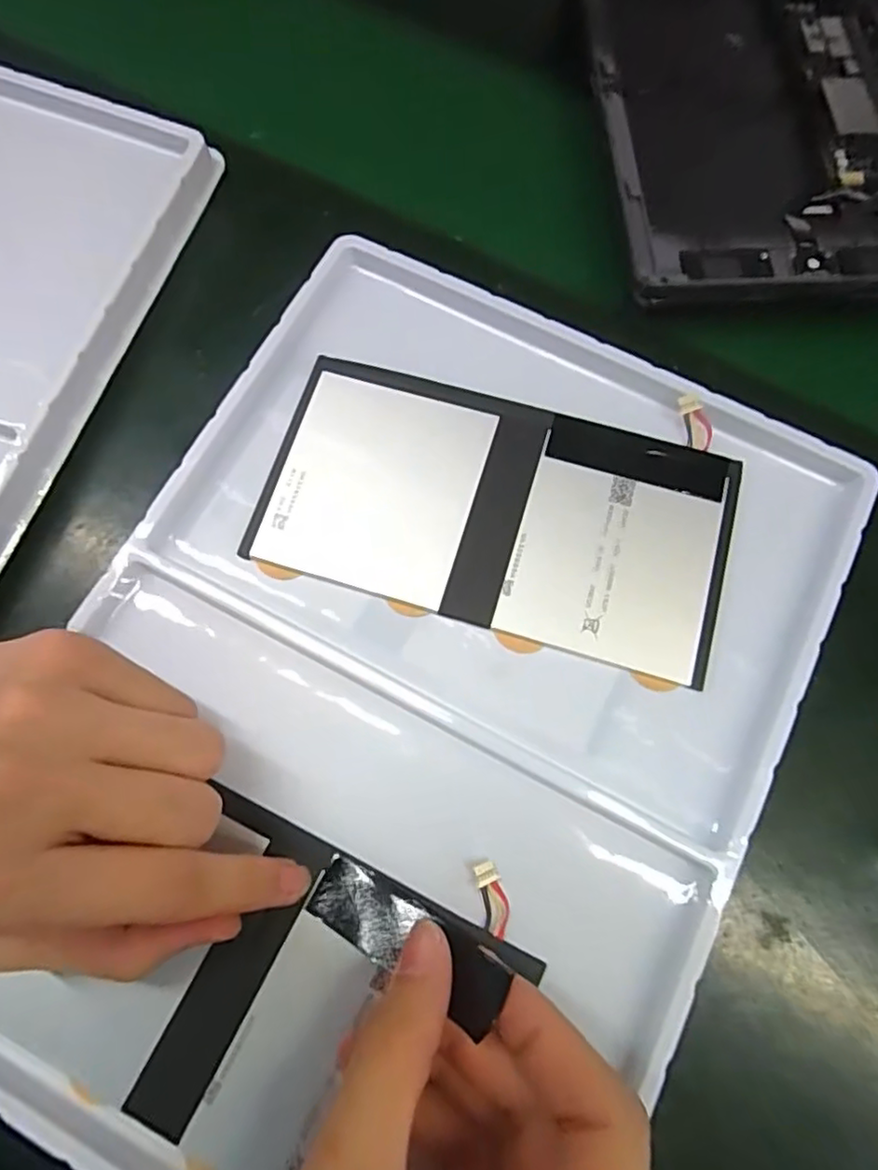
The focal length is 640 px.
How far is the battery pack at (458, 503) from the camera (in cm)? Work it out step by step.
Edge pixels: (277, 452), (721, 585)
Actual span ≈ 17.7 cm
Apparent span = sqrt((721 - 277)^2 + (585 - 452)^2) = 463 px
Distance from the camera = focal length * actual span / apparent span = 640 * 17.7 / 463 = 24.5 cm
